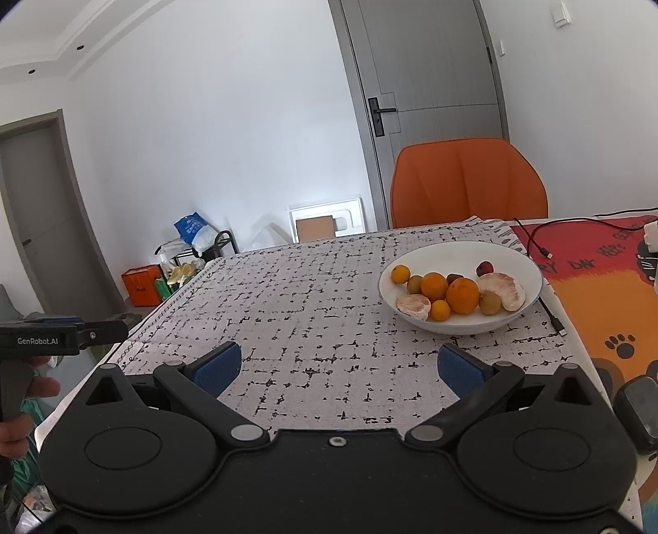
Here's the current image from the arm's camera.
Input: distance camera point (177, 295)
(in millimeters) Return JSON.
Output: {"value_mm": 590}
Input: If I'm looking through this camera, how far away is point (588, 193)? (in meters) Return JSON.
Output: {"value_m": 0.830}
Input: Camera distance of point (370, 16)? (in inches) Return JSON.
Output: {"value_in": 52.1}
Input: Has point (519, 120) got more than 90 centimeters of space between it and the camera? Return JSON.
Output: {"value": true}
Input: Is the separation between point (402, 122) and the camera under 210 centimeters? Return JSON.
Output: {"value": true}
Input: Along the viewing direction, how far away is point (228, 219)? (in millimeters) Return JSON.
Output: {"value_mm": 2083}
